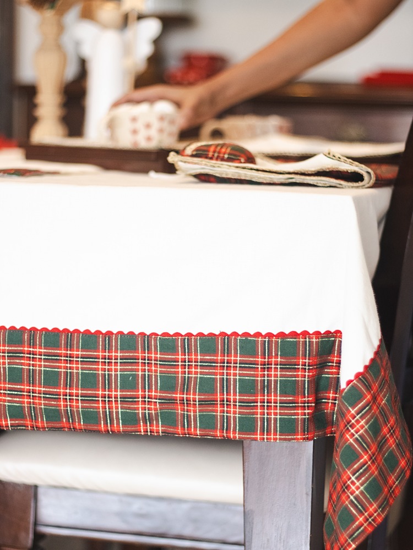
The dark wooden tray located at (102,157) — depth? [meters] Reply in plain English.
It's roughly 1.47m from the lens.
Tell me the distance from the viewpoint to the folded plaid napkin located at (267,167). [meters] Reply in plain English.
I'd say 1.26m.
Estimate the distance between the camera and the white mug with red dots located at (141,125). [meters] Reply in plain English.
Close to 1.61m.
how long the white mug with red dots located at (141,125) is? [meters] Reply in plain English.
I'd guess 0.12m.
